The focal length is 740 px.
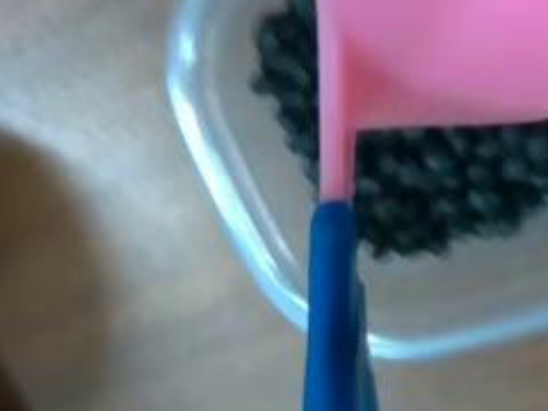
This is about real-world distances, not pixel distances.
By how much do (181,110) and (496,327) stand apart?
0.310ft

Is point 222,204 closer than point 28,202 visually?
Yes

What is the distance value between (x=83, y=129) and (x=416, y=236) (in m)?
0.137

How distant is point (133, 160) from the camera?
28.1 cm

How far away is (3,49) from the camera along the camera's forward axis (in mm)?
286

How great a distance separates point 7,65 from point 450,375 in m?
0.200

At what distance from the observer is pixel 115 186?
286 mm

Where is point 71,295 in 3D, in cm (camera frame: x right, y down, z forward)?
(-7.9, 3.6, 30.6)

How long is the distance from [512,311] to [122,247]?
0.163 meters

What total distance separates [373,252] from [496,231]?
1.45 inches

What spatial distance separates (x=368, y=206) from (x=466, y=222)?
29 mm

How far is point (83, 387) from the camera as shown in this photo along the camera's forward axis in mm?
316

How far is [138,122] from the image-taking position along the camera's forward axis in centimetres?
27.6

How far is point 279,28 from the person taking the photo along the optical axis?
20.1 cm

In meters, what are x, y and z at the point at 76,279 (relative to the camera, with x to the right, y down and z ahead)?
(-0.077, 0.029, 0.303)

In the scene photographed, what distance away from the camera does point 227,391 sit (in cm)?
29.4

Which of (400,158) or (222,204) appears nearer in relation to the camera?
(222,204)

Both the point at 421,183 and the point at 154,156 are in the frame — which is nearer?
the point at 421,183

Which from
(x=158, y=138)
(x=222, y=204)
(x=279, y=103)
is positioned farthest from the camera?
(x=158, y=138)

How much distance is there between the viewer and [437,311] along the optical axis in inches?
7.80

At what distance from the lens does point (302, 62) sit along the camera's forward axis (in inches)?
8.11

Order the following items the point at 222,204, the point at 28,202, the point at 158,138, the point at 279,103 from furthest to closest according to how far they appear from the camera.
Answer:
the point at 28,202 → the point at 158,138 → the point at 279,103 → the point at 222,204

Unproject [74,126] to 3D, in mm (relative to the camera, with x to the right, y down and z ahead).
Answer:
(-74, -30, 285)
